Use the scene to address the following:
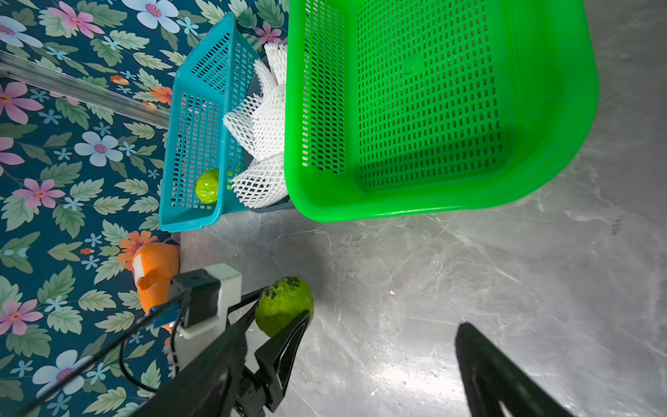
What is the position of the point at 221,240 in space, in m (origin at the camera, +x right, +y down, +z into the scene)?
(-0.290, 0.081, 0.551)

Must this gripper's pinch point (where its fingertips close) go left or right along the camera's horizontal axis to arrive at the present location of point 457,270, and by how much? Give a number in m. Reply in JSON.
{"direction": "right", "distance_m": 0.120}

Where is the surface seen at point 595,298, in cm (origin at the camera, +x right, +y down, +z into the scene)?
(20.2, 7.2, 18.7)

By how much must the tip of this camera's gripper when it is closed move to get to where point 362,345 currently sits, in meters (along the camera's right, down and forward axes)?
(0.023, 0.121, 0.207)

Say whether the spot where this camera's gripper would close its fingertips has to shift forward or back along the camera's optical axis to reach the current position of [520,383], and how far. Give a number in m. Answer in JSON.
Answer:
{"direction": "back", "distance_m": 0.030}

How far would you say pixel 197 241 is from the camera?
628 mm

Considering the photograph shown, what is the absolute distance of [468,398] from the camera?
0.291 feet

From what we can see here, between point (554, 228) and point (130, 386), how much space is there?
0.953 m

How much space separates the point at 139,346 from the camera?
2.089 feet

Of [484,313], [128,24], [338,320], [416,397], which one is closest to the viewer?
[484,313]

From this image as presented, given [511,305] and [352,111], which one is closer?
[511,305]

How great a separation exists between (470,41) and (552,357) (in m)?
0.302

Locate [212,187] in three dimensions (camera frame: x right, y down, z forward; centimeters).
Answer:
(-26.3, -2.9, 46.4)

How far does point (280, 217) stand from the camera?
0.430 metres

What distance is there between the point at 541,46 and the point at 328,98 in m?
0.231

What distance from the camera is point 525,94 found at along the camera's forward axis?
8.15 inches

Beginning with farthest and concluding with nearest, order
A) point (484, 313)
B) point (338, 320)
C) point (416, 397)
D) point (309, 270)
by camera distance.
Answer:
1. point (309, 270)
2. point (338, 320)
3. point (416, 397)
4. point (484, 313)

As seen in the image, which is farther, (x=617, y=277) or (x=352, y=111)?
(x=352, y=111)

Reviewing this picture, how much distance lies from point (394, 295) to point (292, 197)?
0.538 feet

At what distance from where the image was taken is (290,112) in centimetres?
28.4

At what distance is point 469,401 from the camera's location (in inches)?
3.47

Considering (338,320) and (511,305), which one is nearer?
(511,305)

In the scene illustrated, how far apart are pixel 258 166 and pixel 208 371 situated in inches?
10.77

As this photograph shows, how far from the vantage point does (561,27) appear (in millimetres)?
144

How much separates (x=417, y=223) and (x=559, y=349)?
0.509 feet

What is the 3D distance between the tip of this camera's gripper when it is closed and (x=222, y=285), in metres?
0.158

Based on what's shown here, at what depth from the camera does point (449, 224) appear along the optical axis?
0.846 ft
